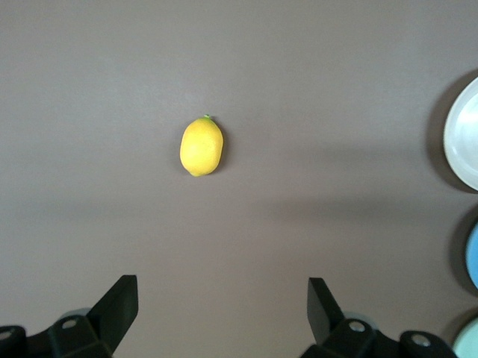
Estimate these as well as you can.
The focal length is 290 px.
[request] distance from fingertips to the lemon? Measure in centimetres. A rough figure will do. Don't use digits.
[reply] twenty-eight centimetres
